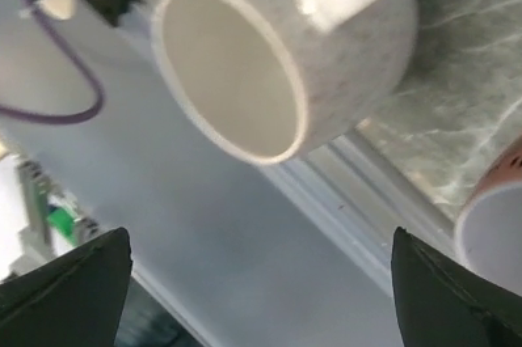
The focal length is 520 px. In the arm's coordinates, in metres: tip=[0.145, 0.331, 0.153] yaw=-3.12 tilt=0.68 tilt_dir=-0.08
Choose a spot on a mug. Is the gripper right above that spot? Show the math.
Mug: pixel (282, 43)
Spot straight below the gripper: (463, 42)
Offset right in the image: about -0.030 m
Offset up in the image: about 0.030 m
Image right, in the arm's axes = (cos(yaw), sin(yaw)) = (cos(-3.12), sin(-3.12)) = (-1.000, -0.022)
Image up, in the arm's axes = (-sin(yaw), cos(yaw)) = (0.022, -1.000)
Move = offset right * image right + offset up * image up = -0.030 * (-1.000, -0.022) + 0.030 * (0.022, -1.000) = (0.031, -0.029) m
Target = tip + move = (0.145, 0.331) + (0.031, -0.029) = (0.176, 0.302) m
Length of the move = sqrt(0.031^2 + (-0.029)^2) = 0.042 m
Lined up (within 0.02 m)? 0.042 >= 0.02, so no
